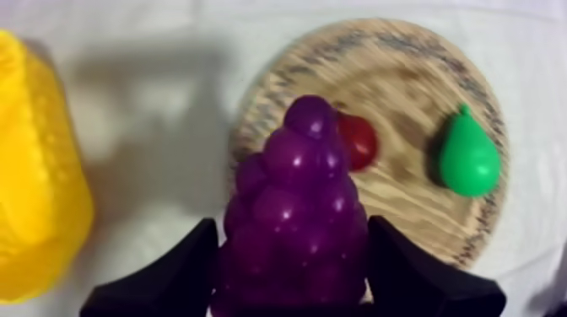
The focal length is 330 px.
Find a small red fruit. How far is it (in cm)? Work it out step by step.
Pixel: (360, 142)
Edge pixels: (352, 116), (367, 166)
Size in pixels = √((367 − 352)² + (166 − 116)²) = 52 px
Actual size ≈ 4.5 cm
Depth = focal length × actual size / size in pixels = 330 × 4.5 / 52 = 28.6 cm
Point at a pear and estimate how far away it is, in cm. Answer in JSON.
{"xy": [467, 160], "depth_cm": 27.7}
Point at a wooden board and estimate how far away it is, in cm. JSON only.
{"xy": [405, 84], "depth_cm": 31.7}
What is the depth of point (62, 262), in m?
0.193
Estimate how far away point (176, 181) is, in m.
0.307
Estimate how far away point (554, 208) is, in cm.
36.6
